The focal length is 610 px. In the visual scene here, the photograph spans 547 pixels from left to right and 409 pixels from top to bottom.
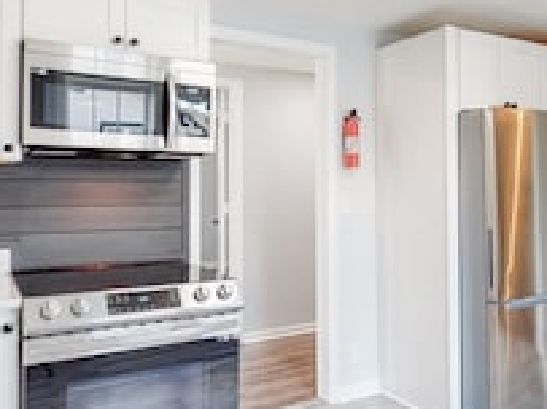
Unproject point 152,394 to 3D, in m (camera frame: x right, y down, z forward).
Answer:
(-0.41, 0.66, 2.20)

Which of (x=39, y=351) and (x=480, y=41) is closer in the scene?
(x=39, y=351)

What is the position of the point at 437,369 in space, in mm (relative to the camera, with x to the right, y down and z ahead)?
(903, 887, 3299)

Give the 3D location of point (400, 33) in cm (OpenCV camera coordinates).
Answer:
(80, -106, 370)

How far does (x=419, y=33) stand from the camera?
3.68 metres

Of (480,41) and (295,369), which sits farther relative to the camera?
(295,369)

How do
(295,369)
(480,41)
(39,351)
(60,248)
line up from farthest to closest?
(295,369) → (480,41) → (60,248) → (39,351)

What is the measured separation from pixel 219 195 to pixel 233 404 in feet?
8.83

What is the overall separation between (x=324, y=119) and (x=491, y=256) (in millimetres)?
1205

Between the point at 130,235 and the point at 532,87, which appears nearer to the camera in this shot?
the point at 130,235

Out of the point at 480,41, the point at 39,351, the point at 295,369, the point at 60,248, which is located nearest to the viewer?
the point at 39,351

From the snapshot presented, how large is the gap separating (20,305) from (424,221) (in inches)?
84.7

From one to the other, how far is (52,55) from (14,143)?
36 centimetres

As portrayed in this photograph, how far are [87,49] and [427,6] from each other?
1794 millimetres

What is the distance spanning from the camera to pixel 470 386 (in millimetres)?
3194

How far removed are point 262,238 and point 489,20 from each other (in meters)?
2.52

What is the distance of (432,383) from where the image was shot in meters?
3.33

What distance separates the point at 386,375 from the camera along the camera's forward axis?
145 inches

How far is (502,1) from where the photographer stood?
3.11 metres

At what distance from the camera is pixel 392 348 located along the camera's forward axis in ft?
12.0

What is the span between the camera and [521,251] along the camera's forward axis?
3.11 m

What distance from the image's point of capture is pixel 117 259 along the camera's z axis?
2874 mm

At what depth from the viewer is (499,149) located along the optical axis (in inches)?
120
